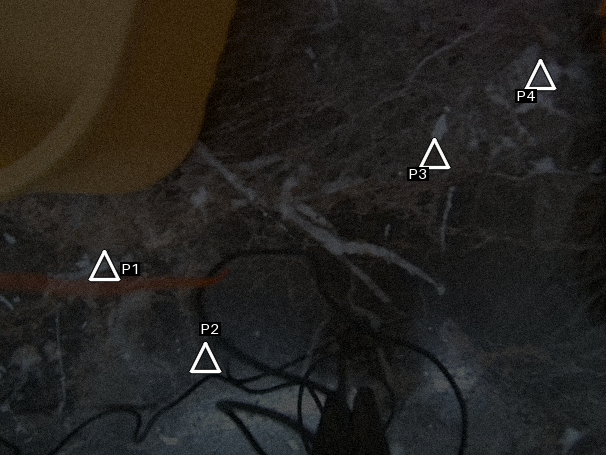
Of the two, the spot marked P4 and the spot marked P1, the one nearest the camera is the spot marked P4.
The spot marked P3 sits 13 cm from the camera.
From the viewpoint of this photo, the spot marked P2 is 15 cm away.
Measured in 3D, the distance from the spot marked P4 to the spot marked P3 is 6 cm.
